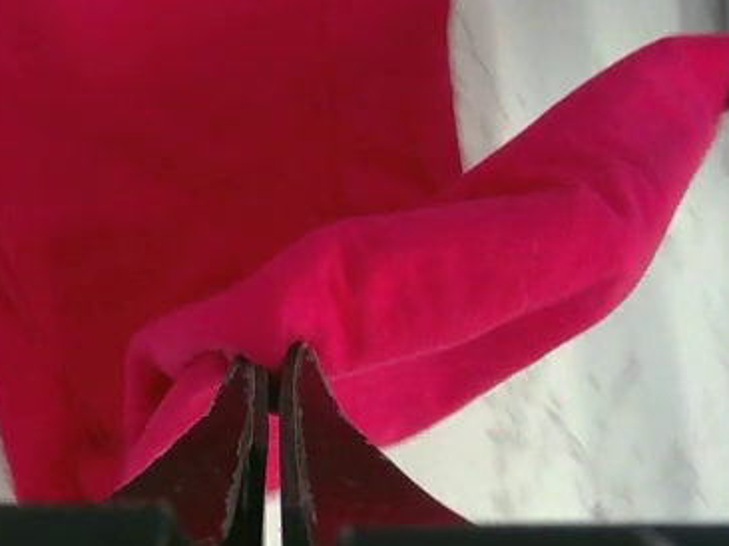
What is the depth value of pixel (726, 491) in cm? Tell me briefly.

61.0 centimeters.

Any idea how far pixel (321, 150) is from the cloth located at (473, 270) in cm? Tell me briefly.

Just about 15.9 centimeters.

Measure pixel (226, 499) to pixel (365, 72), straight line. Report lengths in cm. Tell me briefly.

They're about 27.7 centimeters apart.

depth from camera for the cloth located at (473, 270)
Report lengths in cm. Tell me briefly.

17.5 centimeters or so.

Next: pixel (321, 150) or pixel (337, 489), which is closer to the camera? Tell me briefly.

Should be pixel (337, 489).

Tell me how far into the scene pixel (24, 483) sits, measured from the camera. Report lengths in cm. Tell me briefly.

24.8 centimeters, roughly.

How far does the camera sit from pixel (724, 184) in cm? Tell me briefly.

56.5 centimeters, roughly.

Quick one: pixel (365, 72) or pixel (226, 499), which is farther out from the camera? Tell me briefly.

Probably pixel (365, 72).

